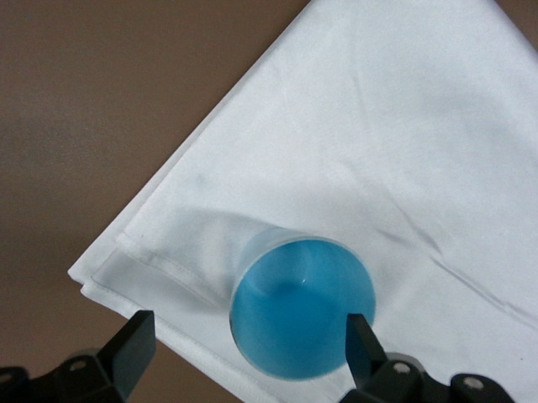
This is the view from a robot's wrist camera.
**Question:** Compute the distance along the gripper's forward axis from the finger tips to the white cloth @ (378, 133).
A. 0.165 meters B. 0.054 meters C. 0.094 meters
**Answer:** C. 0.094 meters

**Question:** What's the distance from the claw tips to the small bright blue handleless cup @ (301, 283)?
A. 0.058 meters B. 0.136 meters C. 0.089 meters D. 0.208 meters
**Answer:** C. 0.089 meters

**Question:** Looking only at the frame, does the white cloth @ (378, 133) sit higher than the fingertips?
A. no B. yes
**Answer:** B. yes

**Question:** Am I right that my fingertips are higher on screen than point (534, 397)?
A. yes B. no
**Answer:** A. yes

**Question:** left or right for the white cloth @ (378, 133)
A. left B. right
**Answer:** B. right

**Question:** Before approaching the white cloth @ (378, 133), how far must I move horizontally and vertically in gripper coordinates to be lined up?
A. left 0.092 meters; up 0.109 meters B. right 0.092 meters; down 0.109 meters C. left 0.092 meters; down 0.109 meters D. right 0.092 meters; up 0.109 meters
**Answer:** D. right 0.092 meters; up 0.109 meters

